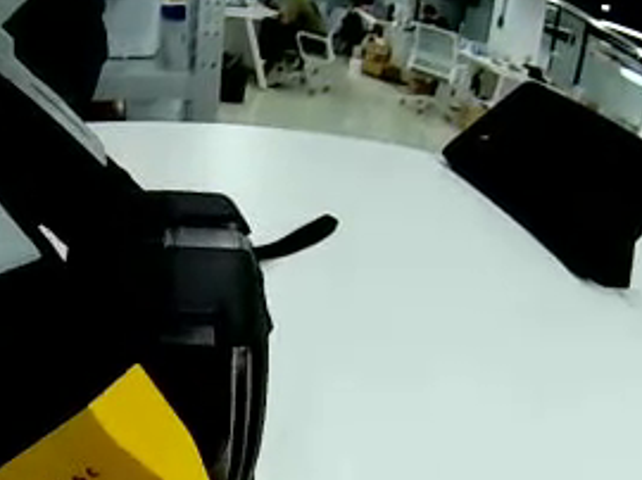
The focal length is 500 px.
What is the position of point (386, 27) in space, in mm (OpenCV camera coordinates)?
(808, -2239, 4991)

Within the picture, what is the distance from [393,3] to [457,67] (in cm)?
146.4

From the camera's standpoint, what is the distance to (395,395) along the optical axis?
0.669 ft

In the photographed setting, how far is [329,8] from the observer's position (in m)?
5.401

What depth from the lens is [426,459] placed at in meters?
0.177

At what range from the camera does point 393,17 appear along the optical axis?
5420 millimetres

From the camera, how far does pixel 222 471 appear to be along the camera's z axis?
9.5cm

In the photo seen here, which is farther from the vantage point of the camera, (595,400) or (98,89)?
(98,89)

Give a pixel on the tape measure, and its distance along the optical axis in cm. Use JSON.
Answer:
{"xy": [210, 357], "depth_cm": 8.9}

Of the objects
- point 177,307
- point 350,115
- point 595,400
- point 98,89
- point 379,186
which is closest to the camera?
point 177,307

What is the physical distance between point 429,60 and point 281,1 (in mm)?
1468

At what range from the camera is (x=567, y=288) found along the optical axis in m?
0.350

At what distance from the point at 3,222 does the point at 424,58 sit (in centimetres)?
500.1

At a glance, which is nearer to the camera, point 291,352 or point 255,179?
point 291,352

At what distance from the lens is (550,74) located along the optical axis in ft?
16.104

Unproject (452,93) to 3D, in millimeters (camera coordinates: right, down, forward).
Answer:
(1329, -1422, 4644)

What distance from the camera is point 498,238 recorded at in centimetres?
39.0

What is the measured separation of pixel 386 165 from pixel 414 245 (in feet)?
0.531
